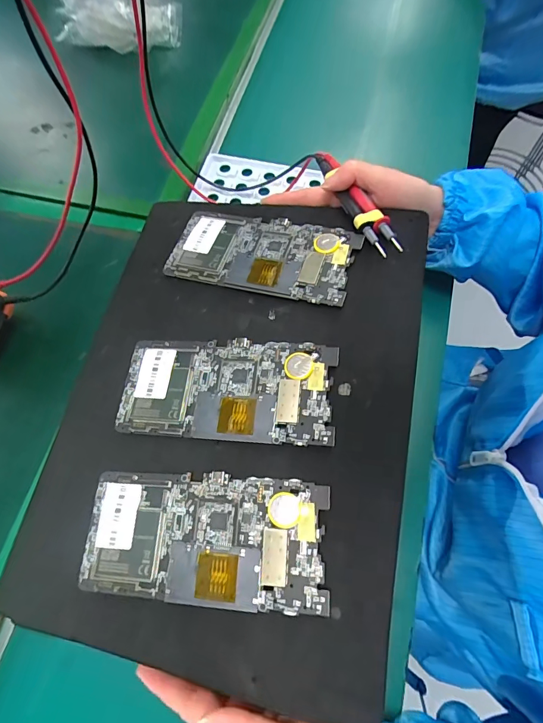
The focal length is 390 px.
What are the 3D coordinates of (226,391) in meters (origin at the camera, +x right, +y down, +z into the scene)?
(-0.032, 0.021, 0.277)

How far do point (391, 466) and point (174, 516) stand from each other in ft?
0.47

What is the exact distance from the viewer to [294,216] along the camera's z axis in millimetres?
339

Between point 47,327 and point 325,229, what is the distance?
0.29m

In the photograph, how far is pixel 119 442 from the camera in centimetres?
28.0

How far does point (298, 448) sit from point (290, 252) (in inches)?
6.28

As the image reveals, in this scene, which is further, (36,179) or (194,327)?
(36,179)

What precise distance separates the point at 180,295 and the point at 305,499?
19.1 centimetres

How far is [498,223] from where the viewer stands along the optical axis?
31.9cm

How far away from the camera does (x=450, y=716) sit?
0.916 ft

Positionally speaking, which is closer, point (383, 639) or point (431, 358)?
point (383, 639)

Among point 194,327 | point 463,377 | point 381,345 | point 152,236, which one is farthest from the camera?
point 463,377

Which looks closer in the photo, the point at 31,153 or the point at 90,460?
the point at 90,460

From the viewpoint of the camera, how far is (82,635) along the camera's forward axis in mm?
239

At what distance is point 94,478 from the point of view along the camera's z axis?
0.898 feet

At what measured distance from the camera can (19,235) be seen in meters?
0.45

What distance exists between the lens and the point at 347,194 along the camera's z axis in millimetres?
328

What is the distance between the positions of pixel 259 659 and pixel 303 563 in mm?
58

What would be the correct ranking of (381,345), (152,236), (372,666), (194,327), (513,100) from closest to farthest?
(372,666) < (381,345) < (194,327) < (152,236) < (513,100)

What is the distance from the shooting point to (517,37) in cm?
70.0

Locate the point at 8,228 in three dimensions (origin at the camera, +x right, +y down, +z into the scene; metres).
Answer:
(-0.303, -0.154, 0.450)

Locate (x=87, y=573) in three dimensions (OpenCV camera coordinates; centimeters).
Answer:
(-11.7, 13.5, 24.8)

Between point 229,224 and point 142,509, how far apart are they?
24.1 cm
